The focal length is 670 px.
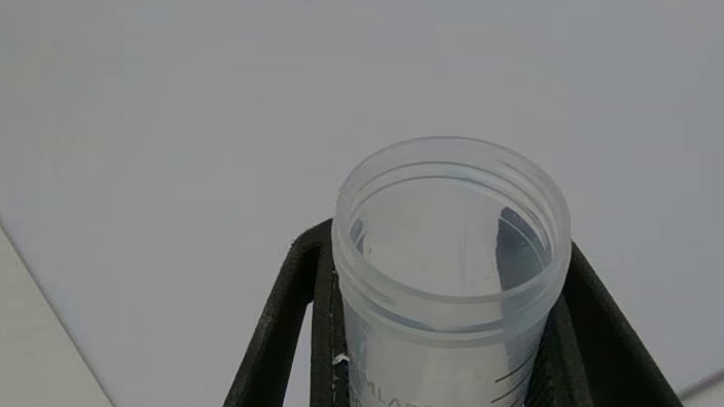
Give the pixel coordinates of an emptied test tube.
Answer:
[450,301]

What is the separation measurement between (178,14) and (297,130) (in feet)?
0.270

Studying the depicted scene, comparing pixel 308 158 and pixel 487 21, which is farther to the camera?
pixel 308 158

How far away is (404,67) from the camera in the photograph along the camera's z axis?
0.926 ft

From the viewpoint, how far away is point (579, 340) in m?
0.135

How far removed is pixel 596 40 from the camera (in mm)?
251

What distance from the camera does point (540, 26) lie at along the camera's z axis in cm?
25.9

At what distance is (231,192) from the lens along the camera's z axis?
0.324 metres

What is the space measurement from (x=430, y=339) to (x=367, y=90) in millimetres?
180

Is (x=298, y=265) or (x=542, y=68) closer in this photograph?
(x=298, y=265)

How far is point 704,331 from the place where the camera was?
243 millimetres

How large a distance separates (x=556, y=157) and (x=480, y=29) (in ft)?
0.192

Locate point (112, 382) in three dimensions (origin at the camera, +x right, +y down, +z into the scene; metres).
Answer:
(-0.141, 0.102, 0.373)

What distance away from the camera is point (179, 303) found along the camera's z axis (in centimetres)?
34.4

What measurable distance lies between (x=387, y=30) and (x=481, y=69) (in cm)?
4.4

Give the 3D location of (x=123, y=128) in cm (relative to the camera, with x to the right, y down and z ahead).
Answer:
(-12.1, -3.7, 34.7)

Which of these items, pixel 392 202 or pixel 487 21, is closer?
pixel 392 202

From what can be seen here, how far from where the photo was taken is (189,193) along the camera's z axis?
334 millimetres
